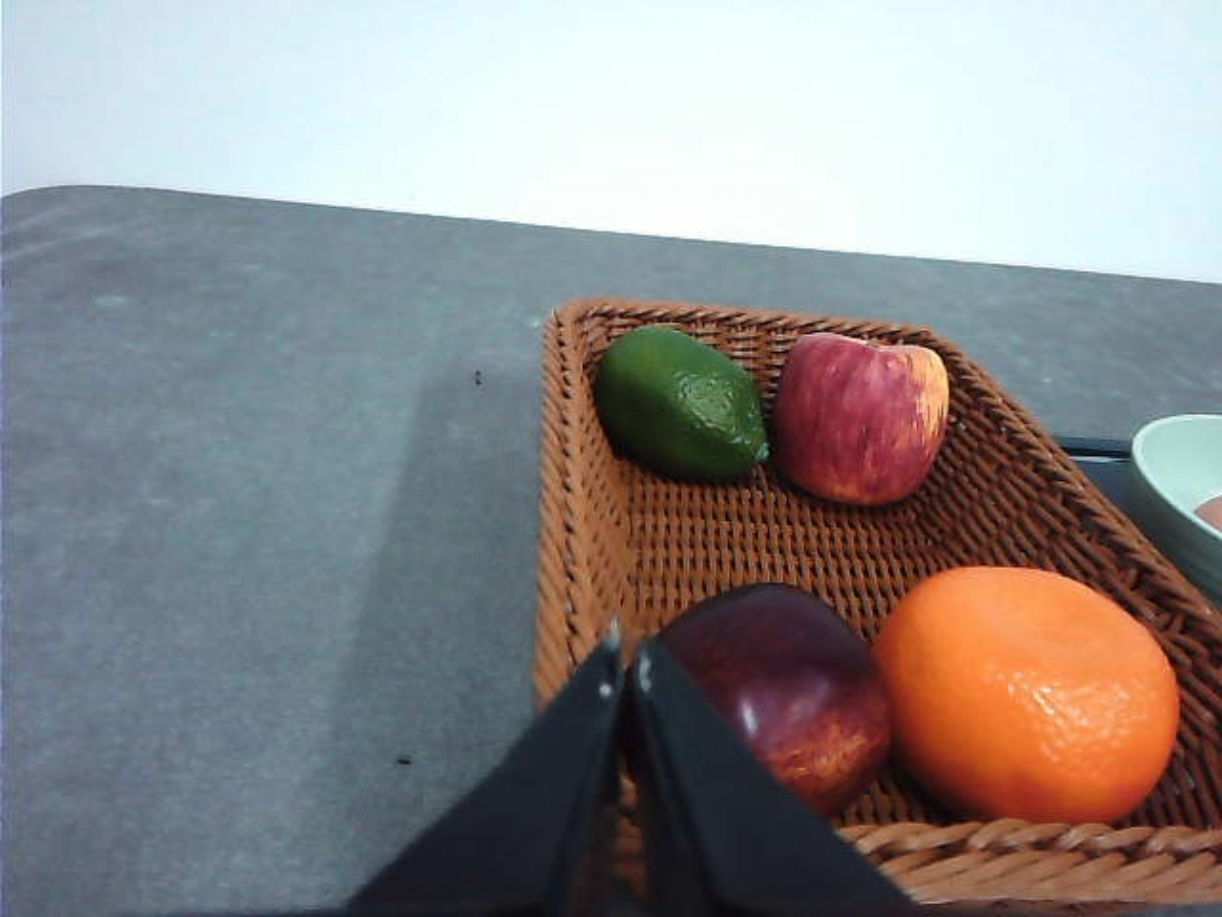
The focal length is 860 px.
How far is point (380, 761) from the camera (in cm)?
25.2
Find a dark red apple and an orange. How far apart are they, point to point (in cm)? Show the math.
Dark red apple: pixel (778, 663), depth ≈ 20.6 cm
Orange: pixel (1033, 696), depth ≈ 21.2 cm
Gap across the image ≈ 6.4 cm
Depth gap = 21.2 - 20.6 = 0.6 cm
Total distance = √(gap across the image² + depth gap²) = √(6.4² + 0.6²) = 6.4 cm
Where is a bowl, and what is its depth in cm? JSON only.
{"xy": [1177, 449], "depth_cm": 37.8}
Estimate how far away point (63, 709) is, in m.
0.254
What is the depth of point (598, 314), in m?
0.401
